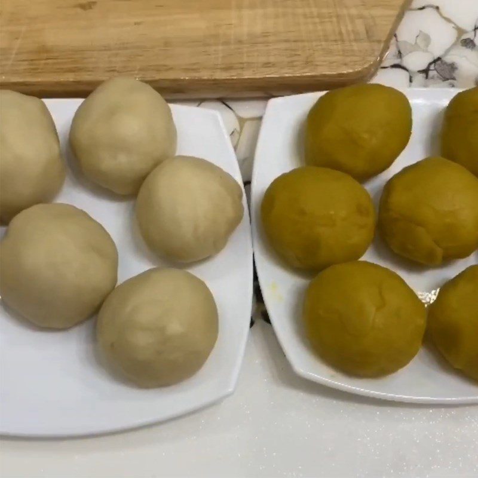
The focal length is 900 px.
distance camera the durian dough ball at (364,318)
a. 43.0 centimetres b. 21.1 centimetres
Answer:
a. 43.0 centimetres
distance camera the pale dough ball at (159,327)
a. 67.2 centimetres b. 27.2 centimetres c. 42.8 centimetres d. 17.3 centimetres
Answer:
c. 42.8 centimetres
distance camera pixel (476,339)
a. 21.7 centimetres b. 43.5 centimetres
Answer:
b. 43.5 centimetres
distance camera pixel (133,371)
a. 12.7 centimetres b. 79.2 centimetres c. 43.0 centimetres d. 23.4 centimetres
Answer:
c. 43.0 centimetres
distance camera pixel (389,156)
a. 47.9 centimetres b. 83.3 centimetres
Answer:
a. 47.9 centimetres
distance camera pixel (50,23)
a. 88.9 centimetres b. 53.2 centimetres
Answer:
b. 53.2 centimetres
